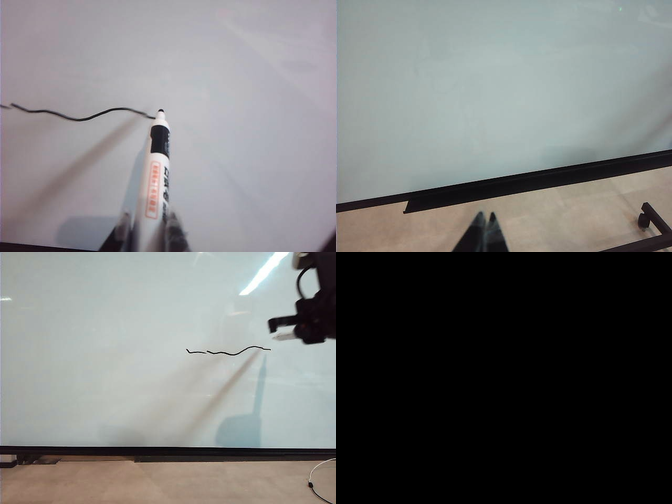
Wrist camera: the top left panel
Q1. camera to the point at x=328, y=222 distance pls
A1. approximately 29 centimetres

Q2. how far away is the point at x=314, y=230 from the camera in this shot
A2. approximately 29 centimetres

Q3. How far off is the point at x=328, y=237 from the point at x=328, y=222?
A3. approximately 2 centimetres

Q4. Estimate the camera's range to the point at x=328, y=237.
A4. approximately 29 centimetres

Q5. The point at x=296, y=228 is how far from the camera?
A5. approximately 29 centimetres

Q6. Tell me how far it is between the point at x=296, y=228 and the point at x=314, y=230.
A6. approximately 2 centimetres

